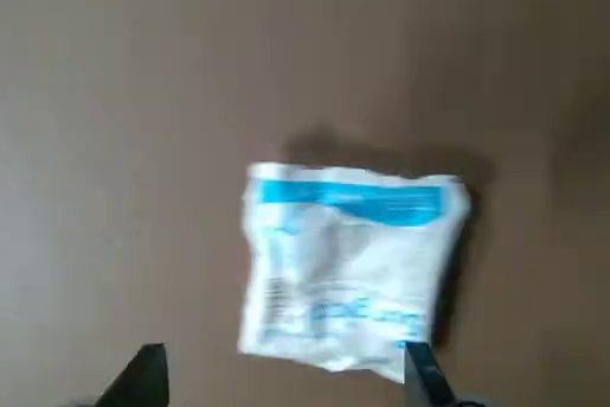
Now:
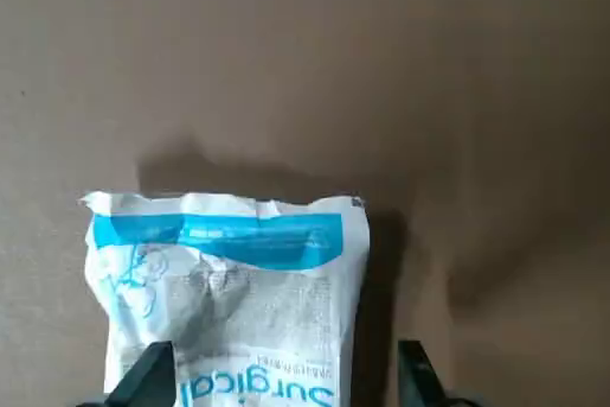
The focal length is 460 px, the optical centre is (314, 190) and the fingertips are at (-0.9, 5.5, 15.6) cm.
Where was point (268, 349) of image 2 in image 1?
[376, 285]
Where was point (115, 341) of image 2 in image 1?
[264, 274]
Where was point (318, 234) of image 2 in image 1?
[424, 200]
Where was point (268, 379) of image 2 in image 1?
[372, 308]
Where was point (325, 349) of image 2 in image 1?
[421, 286]
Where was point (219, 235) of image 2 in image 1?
[350, 198]
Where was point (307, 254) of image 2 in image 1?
[415, 215]
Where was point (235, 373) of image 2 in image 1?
[347, 302]
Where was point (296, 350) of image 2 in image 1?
[398, 286]
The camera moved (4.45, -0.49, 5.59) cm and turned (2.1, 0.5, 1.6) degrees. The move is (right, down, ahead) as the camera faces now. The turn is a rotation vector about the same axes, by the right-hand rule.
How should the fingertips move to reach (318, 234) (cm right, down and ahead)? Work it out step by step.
Match in image 1: (424, 200)
Lens distortion: small
Without the rotation = (424, 200) rotated by (-2.1, -0.5, -1.6) degrees = (420, 214)
Parallax in x = 420 - 318 = 102 px
Pixels from centre = 420 - 314 = 106 px
Depth = (focal length * move right - pixels from centre * move ahead) / parallax = (460 * 4.45 - 106 * 5.59) / 102 = (2047 - 592.54) / 102 = 1454.46 / 102 = 14.3 cm
Right of the camera = (x - centre x) * depth / focal length = (318 - 314) * 14.3 / 460 = 0.1 cm
Down from the camera = (y - centre y) * depth / focal length = (234 - 190) * 14.3 / 460 = 1.4 cm
Offset = (right, down, depth) - fingertips = (0.1, 1.4, 14.3) - (-0.9, 5.5, 15.6) = (1.0, -4.1, -1.3) cm
Would closing now pinch that exact spot? no
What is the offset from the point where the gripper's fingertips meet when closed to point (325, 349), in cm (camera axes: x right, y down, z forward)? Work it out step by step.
Match in image 1: (421, 286)
Lens distortion: small
Without the rotation = (421, 286) rotated by (-2.1, -0.5, -1.6) degrees = (421, 301)
Parallax in x = 421 - 325 = 96 px
Pixels from centre = 421 - 314 = 107 px
Depth = (focal length * move right - pixels from centre * move ahead) / parallax = (460 * 4.45 - 107 * 5.59) / 96 = (2047 - 598.13) / 96 = 1448.87 / 96 = 15.1 cm
Right of the camera = (x - centre x) * depth / focal length = (325 - 314) * 15.1 / 460 = 0.4 cm
Down from the camera = (y - centre y) * depth / focal length = (349 - 190) * 15.1 / 460 = 5.2 cm
Offset = (right, down, depth) - fingertips = (0.4, 5.2, 15.1) - (-0.9, 5.5, 15.6) = (1.3, -0.3, -0.5) cm
Would closing now pinch that exact spot? yes
